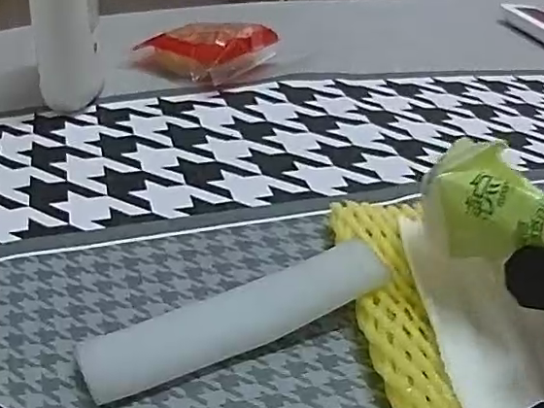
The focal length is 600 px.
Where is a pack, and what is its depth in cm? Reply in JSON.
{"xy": [486, 207], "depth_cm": 17.3}
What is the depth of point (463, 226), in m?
0.179
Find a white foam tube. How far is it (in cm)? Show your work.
Location: (222, 334)
Edge pixels: (82, 379), (385, 266)
Span in the image = sqrt((385 - 82)^2 + (379 - 266)^2) = 323 px
Actual span ≈ 10.8 cm
Distance from the camera = focal length * actual span / span in the image = 600 * 10.8 / 323 = 20.1 cm
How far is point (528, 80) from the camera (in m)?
0.399
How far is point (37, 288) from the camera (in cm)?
21.6
